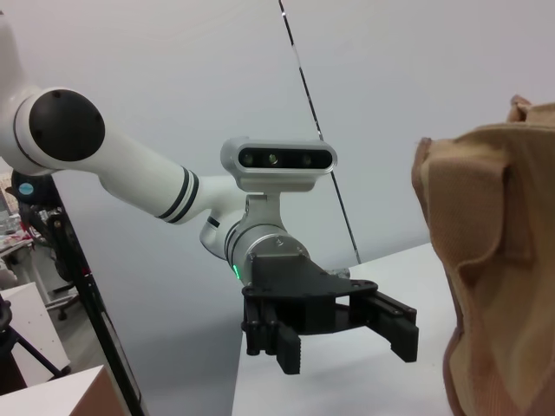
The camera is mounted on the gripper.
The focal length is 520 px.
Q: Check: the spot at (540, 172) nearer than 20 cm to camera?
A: No.
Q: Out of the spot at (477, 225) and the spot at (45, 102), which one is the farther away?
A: The spot at (45, 102).
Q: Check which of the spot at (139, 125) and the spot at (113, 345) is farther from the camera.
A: The spot at (113, 345).
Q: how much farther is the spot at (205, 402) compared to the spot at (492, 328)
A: 55.6 cm.
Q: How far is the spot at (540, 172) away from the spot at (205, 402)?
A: 72.3 cm.
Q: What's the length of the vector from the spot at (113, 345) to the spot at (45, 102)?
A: 132.8 cm.
